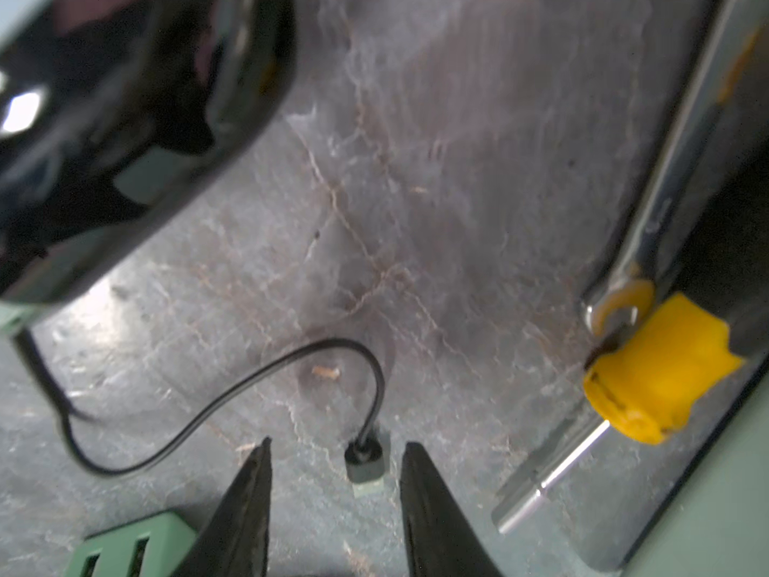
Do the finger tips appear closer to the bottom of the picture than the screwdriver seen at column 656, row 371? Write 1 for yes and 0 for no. 1
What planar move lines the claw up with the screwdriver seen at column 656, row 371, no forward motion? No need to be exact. right by 9 centimetres, up by 1 centimetre
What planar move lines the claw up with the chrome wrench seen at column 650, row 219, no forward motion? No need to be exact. right by 8 centimetres, up by 6 centimetres
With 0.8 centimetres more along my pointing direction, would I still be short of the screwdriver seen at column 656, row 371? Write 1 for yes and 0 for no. 1
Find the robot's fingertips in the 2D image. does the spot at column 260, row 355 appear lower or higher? higher
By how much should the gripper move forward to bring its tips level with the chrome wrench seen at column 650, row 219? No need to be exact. about 3 centimetres
